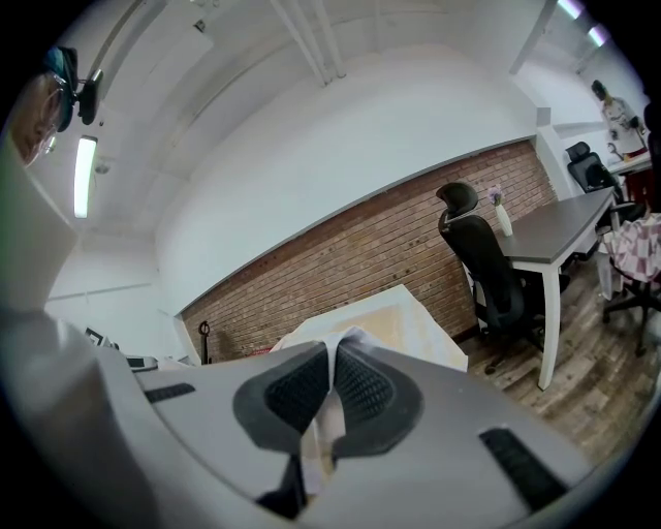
Comparing point (193, 280) with point (399, 249), the nearer to the camera is point (399, 249).
Seen from the camera, point (468, 339) lies at a depth of 1.04 m.
The estimated depth of point (336, 296) from the camera is 1.33 m.
In camera coordinates, point (353, 208) has a depth of 1.25 m.
Point (193, 280) lies at a distance from point (336, 296) of about 1.92 m.
The actual distance between point (353, 208) and point (468, 339) is close to 1.54 m.
